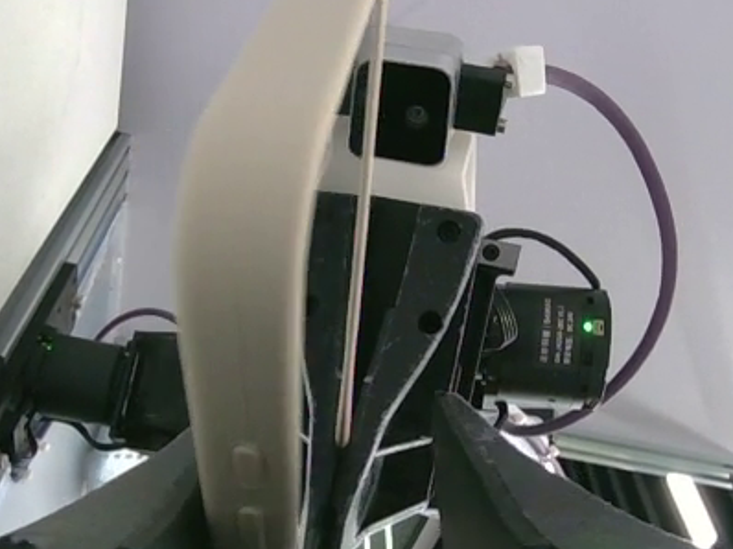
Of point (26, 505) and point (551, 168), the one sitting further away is point (551, 168).
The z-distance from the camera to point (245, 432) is 0.08 metres.
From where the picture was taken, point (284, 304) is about 0.07 metres away.
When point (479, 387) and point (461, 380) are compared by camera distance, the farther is point (479, 387).
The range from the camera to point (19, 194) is 0.44 metres.
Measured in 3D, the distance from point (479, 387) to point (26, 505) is 0.46 metres.
